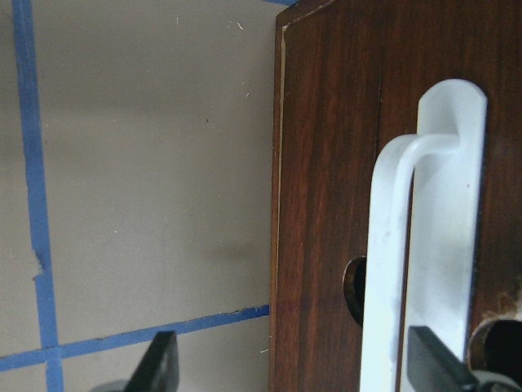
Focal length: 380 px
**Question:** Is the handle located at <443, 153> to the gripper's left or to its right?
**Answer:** right

